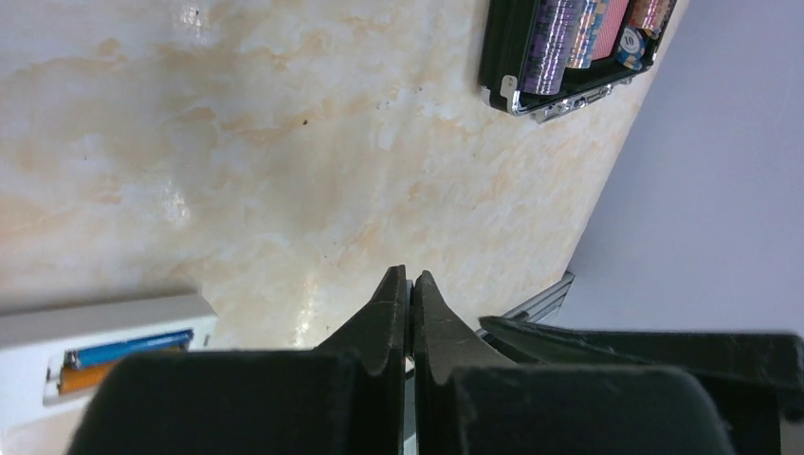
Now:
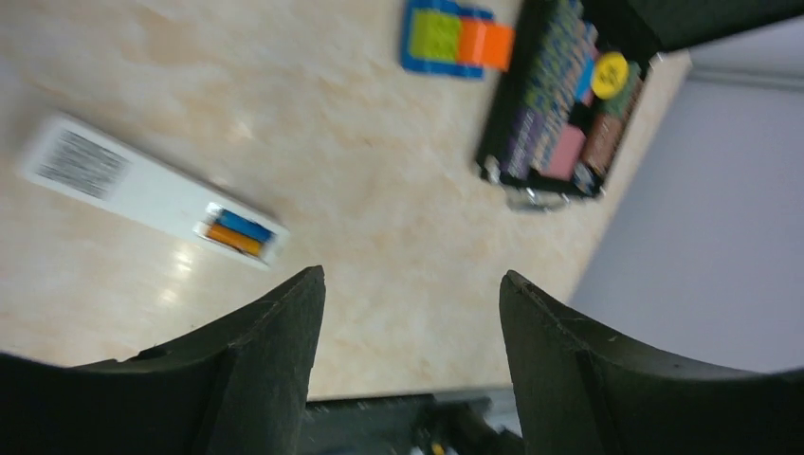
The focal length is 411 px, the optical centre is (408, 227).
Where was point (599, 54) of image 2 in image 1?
out of view
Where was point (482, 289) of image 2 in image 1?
[507, 223]
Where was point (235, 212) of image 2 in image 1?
[103, 343]
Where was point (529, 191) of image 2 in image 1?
[564, 102]
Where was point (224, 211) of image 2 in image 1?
[76, 355]
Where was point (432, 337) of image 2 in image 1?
[456, 295]
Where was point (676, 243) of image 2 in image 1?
[739, 94]
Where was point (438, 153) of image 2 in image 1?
[423, 89]
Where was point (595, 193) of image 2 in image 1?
[647, 65]
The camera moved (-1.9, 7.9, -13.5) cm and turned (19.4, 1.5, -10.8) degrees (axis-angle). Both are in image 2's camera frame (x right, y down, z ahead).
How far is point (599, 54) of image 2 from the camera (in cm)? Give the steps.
Match in image 1: out of view, so can't triangulate
Depth ≈ 49.0 cm
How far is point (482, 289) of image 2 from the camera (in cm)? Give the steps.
Match in image 1: (507, 223)
Lens distortion: small
Corrected for the turn = (507, 223) rotated by (-19.4, -1.5, 10.8) degrees = (487, 385)
Parallax in y = 385 - 289 = 96 px
Pixels from centre = 385 - 227 = 158 px
Depth = (focal length * move down - pixels from centre * move ahead) / parallax = (411 * 7.9 - 158 * (-13.5)) / 96 = (3246.9 - (-2133)) / 96 = 5379.9 / 96 = 56.0 cm
